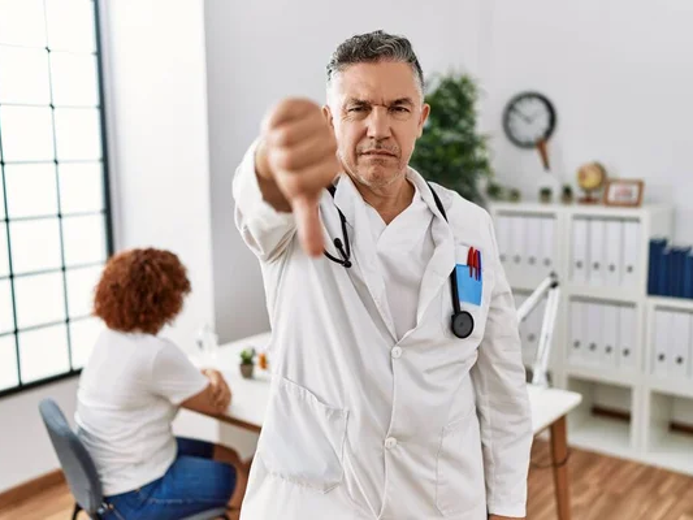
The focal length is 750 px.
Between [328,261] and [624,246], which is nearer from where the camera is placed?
[328,261]

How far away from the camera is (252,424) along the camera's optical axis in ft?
8.03

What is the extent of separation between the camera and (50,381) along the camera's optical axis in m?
3.57

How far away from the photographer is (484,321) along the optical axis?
1.39 m

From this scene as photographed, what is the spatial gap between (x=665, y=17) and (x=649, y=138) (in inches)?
26.2

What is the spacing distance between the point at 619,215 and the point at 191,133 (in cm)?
225

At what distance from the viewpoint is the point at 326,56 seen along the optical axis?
4091 mm

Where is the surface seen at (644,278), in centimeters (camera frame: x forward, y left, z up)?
(393, -157, -10)

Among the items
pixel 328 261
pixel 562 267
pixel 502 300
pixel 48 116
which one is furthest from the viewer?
pixel 562 267

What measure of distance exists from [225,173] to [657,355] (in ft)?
8.01

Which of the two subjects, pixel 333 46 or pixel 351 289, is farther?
pixel 333 46

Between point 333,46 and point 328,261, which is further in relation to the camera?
point 333,46

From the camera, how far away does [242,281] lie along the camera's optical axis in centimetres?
379

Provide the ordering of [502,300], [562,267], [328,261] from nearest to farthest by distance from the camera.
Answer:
[328,261] < [502,300] < [562,267]

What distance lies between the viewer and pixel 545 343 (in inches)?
114

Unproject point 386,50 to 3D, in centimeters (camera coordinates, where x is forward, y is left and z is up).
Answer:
(121, -7, 34)

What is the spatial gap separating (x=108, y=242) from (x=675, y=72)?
3.21m

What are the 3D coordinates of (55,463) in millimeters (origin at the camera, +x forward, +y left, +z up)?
(3614, 1401, -979)

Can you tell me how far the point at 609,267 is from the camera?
405cm

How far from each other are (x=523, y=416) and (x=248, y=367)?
1.56 m

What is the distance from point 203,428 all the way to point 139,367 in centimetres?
146

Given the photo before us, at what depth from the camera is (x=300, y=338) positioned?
125 centimetres

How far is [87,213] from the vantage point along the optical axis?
12.4 feet
